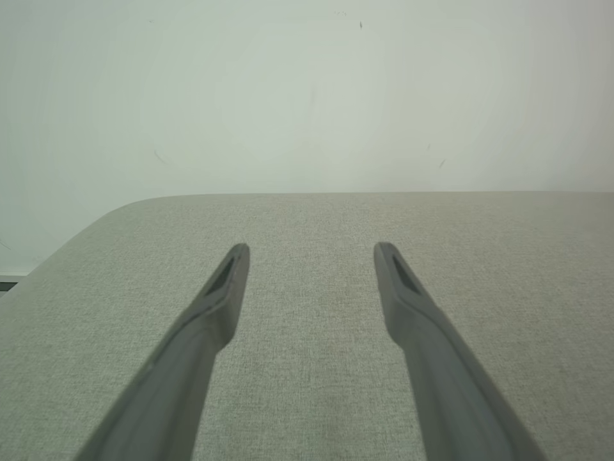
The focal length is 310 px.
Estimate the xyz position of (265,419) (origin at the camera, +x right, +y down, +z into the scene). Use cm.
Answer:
(-2.6, 12.0, 19.0)

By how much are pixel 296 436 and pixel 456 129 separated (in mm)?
630

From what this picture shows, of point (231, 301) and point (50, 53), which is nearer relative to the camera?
point (231, 301)

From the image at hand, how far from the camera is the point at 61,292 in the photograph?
0.30m

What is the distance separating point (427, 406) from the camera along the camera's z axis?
0.07 metres

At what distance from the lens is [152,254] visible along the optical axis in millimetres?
348

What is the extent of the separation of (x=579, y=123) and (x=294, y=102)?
0.58 meters

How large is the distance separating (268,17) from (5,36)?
490mm

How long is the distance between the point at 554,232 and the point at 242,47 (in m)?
0.56

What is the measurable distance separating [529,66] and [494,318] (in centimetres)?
56.4

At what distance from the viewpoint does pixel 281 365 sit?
0.722ft

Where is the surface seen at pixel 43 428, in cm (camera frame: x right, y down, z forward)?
(-16.8, 12.6, 18.3)

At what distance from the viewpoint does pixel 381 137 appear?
2.074ft

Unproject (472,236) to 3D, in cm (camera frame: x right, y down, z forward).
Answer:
(18.9, 0.7, 35.0)

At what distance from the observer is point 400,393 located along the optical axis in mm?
200

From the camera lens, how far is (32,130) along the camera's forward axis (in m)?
0.62

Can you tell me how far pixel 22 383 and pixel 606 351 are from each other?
1.426 feet

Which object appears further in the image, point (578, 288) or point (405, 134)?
point (405, 134)

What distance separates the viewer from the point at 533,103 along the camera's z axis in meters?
0.60

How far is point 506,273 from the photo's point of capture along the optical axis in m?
0.29

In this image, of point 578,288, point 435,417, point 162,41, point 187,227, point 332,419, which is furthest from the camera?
point 162,41

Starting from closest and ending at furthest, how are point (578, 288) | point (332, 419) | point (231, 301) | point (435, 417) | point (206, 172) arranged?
point (435, 417)
point (231, 301)
point (332, 419)
point (578, 288)
point (206, 172)

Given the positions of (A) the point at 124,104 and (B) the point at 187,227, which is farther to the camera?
(A) the point at 124,104
